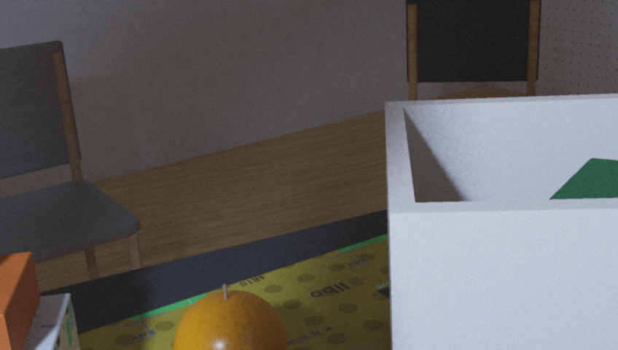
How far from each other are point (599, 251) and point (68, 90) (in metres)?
1.930

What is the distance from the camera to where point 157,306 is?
2.112 ft

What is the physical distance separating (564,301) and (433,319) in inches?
2.44

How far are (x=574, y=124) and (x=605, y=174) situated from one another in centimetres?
5.0

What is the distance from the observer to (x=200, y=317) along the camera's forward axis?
49.5 cm

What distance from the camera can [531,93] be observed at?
2542 mm

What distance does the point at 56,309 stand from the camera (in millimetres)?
486

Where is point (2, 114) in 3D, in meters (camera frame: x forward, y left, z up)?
(2.033, 0.790, 0.157)

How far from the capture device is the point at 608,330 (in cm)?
37.5

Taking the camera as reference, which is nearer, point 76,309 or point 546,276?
point 546,276

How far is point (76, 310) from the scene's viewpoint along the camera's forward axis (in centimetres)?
64.4

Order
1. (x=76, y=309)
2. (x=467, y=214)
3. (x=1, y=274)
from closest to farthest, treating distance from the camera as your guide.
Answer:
(x=467, y=214), (x=1, y=274), (x=76, y=309)

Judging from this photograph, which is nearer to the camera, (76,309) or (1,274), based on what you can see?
(1,274)

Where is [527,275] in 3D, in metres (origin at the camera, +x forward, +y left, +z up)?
(0.368, -0.102, -0.047)

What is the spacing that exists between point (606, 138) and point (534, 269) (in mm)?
205

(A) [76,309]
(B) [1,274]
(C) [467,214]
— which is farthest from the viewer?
(A) [76,309]

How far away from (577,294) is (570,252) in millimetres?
22

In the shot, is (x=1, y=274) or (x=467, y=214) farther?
(x=1, y=274)

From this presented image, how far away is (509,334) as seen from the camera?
1.246 feet

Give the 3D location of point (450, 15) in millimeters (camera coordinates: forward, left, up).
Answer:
(2518, -450, 509)

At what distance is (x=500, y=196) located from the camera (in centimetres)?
55.5

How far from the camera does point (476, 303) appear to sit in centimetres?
37.5

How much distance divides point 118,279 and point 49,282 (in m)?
2.085
